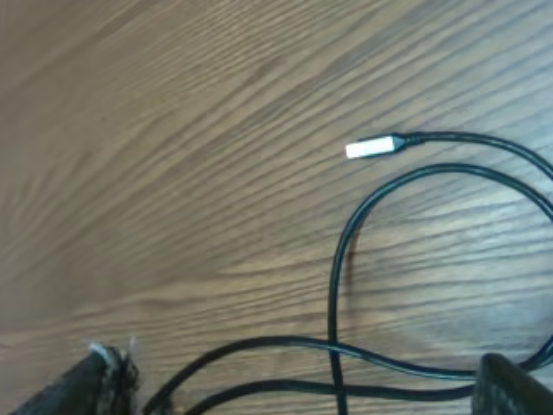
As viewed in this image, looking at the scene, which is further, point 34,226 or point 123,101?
point 34,226

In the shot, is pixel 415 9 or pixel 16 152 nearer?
pixel 415 9

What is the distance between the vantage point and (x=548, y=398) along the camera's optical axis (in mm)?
74

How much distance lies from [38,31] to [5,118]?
3.39 inches

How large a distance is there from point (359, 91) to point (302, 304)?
0.131m

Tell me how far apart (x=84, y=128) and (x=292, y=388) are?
26.4 cm

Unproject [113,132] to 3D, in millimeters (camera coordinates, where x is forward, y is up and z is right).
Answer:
(434, 59, -125)

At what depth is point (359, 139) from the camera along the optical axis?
0.315 metres

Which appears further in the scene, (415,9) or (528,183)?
(415,9)

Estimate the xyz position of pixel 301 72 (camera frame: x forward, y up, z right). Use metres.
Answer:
(0.338, 0.083, 0.016)

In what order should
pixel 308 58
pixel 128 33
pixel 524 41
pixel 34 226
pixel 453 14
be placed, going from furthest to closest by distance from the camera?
1. pixel 34 226
2. pixel 128 33
3. pixel 308 58
4. pixel 453 14
5. pixel 524 41

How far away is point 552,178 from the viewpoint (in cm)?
25.7

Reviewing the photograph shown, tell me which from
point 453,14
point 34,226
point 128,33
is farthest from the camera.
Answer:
point 34,226

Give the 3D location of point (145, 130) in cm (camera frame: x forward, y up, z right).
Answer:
(41.4, 5.7, -9.6)

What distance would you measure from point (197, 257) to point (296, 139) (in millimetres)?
110

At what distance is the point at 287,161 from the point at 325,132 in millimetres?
31

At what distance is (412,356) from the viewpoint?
0.298 meters

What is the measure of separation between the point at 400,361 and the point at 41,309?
0.319 m

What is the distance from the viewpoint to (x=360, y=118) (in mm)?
315

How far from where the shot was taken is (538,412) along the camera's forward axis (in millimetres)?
70

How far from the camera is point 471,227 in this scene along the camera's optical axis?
11.02 inches

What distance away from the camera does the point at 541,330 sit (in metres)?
0.261

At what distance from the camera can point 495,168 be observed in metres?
0.273
